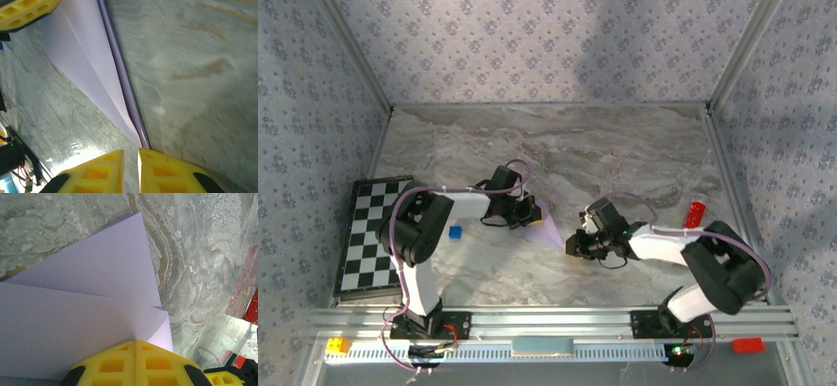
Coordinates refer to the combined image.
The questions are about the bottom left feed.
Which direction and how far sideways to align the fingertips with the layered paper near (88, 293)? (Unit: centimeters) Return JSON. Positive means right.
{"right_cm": -1.8}
